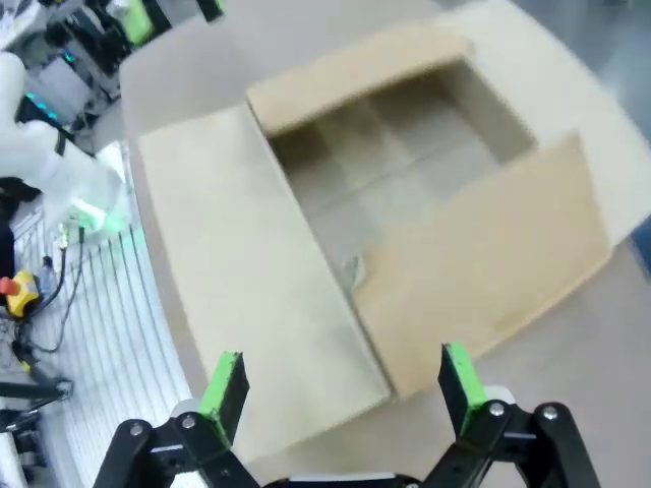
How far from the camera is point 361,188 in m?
0.45

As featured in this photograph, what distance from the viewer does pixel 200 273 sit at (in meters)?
0.30

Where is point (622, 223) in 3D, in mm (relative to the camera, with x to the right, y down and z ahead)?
(295, -31, 282)

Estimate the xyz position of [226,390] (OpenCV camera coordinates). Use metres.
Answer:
(-0.034, 0.046, 0.115)

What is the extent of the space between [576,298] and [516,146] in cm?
19.4

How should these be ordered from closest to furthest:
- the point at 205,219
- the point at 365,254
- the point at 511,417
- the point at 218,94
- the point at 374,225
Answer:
the point at 511,417
the point at 365,254
the point at 205,219
the point at 374,225
the point at 218,94

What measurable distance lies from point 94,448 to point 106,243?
1.351ft

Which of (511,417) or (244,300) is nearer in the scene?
(511,417)

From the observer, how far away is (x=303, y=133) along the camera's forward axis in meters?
0.48

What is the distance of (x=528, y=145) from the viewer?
346mm

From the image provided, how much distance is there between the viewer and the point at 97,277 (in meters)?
0.64

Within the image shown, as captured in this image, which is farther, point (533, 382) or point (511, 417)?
point (533, 382)

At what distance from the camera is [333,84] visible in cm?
33.7

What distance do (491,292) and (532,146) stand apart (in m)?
0.18

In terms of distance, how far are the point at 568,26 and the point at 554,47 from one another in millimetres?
1961

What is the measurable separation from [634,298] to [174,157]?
0.58m

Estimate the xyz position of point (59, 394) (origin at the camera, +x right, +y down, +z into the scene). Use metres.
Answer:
(-0.445, 0.235, 0.467)

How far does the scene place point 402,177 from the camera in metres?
0.44

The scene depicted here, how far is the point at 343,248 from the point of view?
42.5 centimetres

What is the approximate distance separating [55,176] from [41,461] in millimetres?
609

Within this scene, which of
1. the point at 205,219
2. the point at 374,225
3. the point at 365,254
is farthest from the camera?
the point at 374,225

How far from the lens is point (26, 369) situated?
1.927 feet
